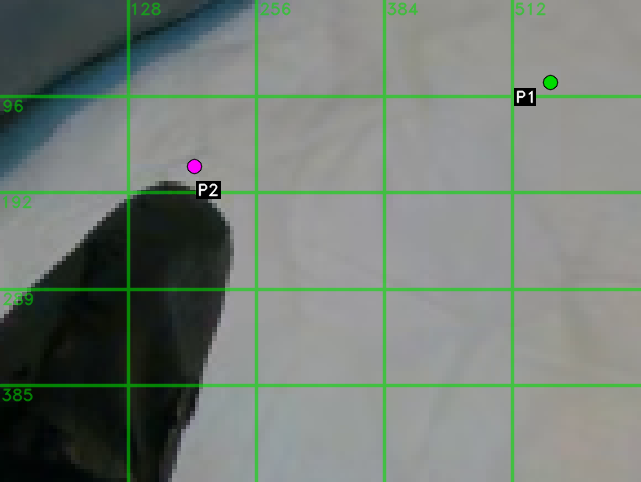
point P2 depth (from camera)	387 mm
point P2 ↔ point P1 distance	170 mm
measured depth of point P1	372 mm
